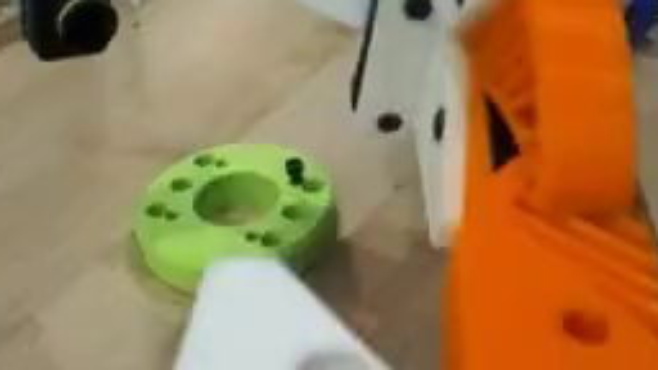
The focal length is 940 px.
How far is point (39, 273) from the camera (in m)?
0.411
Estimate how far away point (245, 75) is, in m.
0.540
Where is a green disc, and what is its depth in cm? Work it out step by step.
Pixel: (240, 201)
Opposite edges: (134, 234), (333, 193)
Span in pixels = √((333 - 134)² + (234 - 193)²) = 203 px
Real span ≈ 8.7 cm
Depth = focal length × real span / span in pixels = 940 × 8.7 / 203 = 40.3 cm
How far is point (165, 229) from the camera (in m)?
0.402
